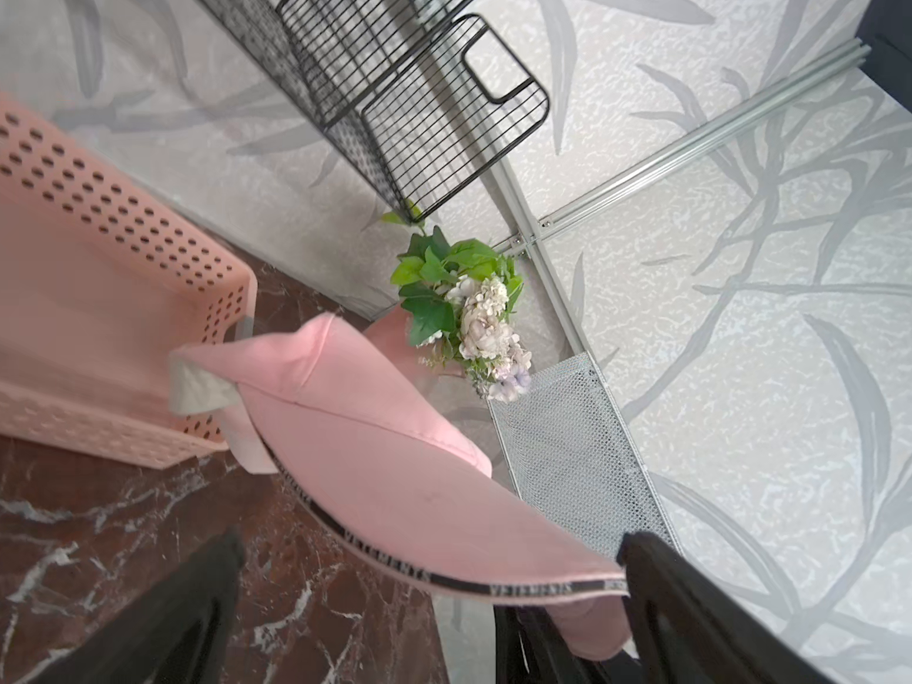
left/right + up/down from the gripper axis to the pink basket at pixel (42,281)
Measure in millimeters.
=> The gripper should go 334 millimeters left and 30 millimeters down.
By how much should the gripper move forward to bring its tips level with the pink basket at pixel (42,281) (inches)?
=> The pink basket at pixel (42,281): 10.2 inches.
